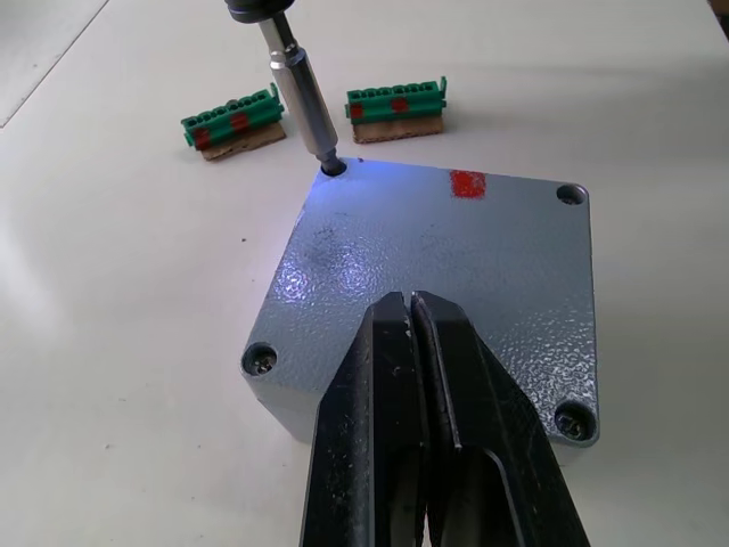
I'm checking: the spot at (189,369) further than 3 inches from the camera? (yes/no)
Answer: Yes
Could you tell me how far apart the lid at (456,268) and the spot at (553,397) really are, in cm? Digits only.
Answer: 4
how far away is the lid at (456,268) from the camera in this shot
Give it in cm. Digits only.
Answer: 12
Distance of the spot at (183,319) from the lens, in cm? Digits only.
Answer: 18
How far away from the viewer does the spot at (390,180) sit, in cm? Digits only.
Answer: 13
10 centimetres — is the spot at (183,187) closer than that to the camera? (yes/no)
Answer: No
